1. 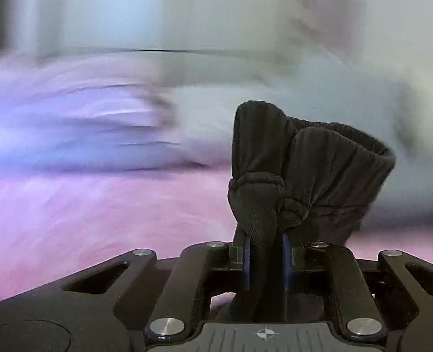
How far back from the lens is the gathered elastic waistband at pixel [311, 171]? 108 mm.
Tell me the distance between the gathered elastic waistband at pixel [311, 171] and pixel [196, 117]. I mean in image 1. 740 mm.
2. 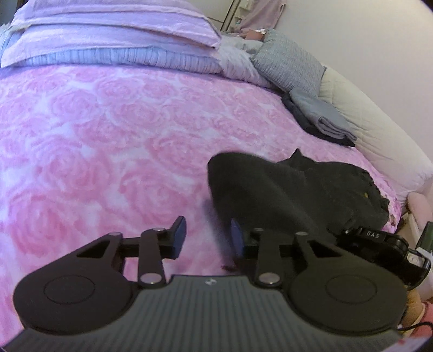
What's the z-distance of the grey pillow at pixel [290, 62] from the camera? 844 mm.
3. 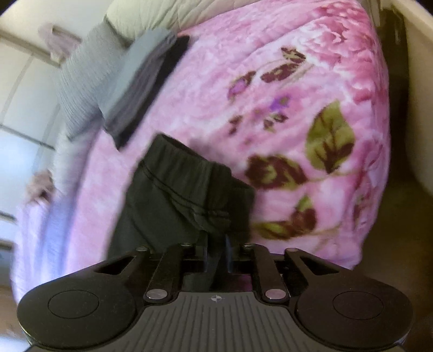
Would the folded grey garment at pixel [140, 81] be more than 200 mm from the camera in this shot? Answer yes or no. Yes.
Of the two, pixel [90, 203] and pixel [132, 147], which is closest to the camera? Pixel [132, 147].
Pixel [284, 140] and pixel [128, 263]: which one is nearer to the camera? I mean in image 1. Pixel [128, 263].
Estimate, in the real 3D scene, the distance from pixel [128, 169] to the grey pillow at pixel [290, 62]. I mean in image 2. 942 mm.
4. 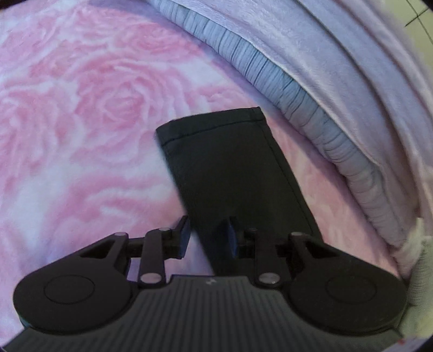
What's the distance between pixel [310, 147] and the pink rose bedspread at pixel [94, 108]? 321 mm.
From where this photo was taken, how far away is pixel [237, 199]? 199 mm.
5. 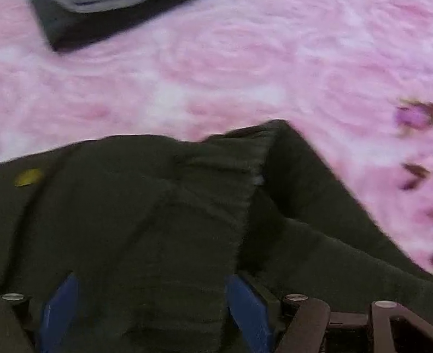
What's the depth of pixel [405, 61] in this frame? 366 mm.
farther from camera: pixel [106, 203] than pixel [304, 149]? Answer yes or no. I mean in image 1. Yes.
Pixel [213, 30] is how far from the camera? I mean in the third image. 362 mm.
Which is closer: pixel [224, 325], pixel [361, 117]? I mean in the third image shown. Pixel [224, 325].
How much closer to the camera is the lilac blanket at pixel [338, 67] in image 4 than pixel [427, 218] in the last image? 76 mm.
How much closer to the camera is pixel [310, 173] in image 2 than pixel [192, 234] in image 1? 160 mm.
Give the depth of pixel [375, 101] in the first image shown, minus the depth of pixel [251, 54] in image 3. 580 mm.
